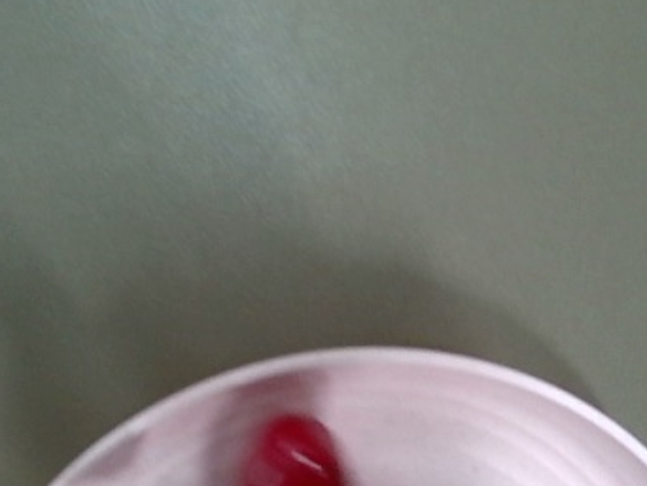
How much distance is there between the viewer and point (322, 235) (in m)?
0.19

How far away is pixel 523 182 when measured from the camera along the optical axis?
0.20 metres

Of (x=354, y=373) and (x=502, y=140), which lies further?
(x=502, y=140)

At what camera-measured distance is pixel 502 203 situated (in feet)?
0.64

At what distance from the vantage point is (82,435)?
0.19m

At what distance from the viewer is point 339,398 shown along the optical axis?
180mm

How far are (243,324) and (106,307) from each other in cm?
3.5

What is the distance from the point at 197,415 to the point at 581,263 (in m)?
0.11

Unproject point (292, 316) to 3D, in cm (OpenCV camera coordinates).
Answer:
(-0.8, 1.9, 19.1)

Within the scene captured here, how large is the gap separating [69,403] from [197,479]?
3.9cm

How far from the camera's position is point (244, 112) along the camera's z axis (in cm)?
18.8

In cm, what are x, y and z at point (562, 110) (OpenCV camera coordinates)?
(6.3, -3.5, 19.6)

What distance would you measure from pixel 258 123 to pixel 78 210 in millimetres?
50

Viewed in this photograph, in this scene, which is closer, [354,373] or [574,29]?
[354,373]

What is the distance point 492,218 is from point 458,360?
0.04 metres

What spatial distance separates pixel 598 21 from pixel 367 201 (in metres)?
0.08

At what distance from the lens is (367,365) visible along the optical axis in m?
0.17

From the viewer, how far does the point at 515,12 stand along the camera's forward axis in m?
0.19

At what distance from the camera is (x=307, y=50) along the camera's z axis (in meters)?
0.19

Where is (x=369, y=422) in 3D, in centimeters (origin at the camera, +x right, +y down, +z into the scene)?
(1.2, 4.6, 18.5)

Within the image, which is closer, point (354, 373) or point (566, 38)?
point (354, 373)
